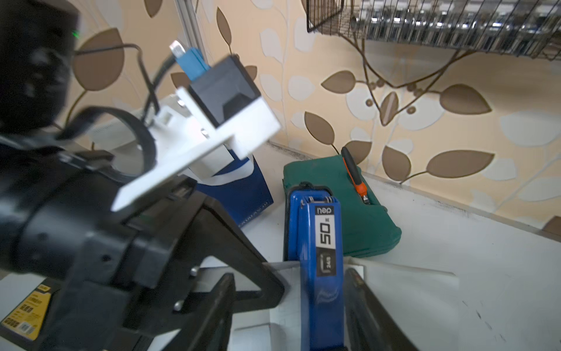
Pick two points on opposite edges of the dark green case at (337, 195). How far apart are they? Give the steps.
Physical size ~ 25.7 cm
Edge pixels: (304, 160), (388, 250)
Size in the image = sqrt((388 - 304)**2 + (250 - 160)**2) = 123 px
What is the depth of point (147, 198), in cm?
10.9
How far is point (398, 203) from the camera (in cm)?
46.9
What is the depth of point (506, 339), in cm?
28.5
